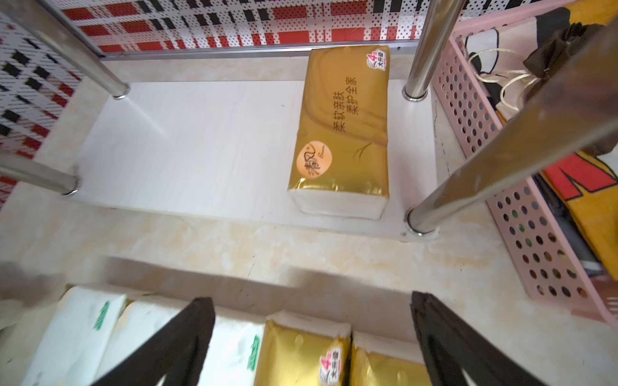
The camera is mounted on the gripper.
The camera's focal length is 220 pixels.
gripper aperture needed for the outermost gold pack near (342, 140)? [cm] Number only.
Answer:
7.8
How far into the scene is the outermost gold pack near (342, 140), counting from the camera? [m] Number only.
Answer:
0.183
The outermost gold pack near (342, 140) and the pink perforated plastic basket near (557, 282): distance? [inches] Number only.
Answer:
9.5
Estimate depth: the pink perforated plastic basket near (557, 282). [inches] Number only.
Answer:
8.1
